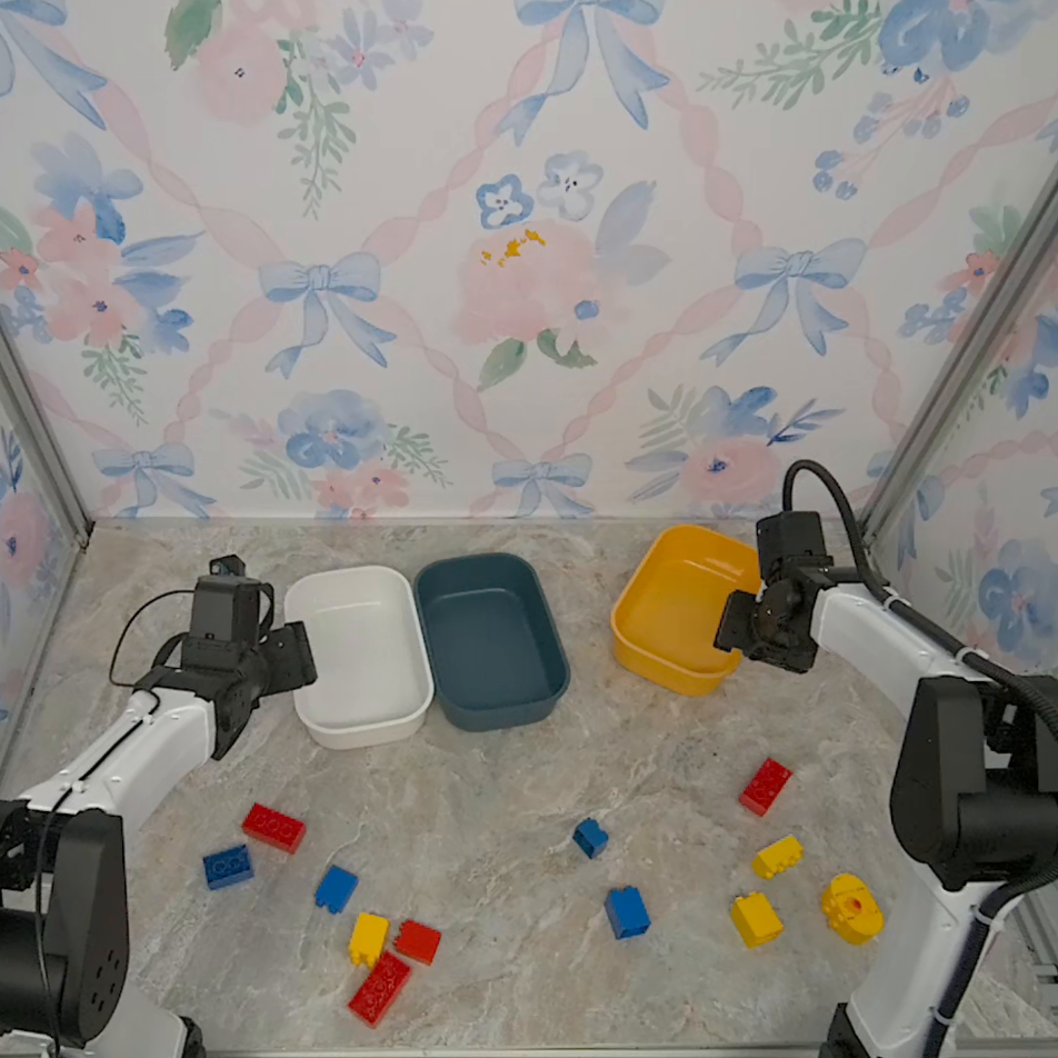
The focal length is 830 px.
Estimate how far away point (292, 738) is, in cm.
100.5
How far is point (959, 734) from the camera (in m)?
0.540
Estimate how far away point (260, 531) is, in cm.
122.2
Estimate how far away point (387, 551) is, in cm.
120.1
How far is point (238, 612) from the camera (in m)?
0.733
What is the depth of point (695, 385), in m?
1.093
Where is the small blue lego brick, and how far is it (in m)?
(591, 839), 0.896 m
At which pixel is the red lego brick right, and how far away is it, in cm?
(764, 790), 94.3 cm
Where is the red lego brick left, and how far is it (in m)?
(272, 826), 0.911 m
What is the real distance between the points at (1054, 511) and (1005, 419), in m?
0.135
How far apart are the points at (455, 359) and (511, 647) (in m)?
0.377
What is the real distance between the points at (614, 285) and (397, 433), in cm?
34.1
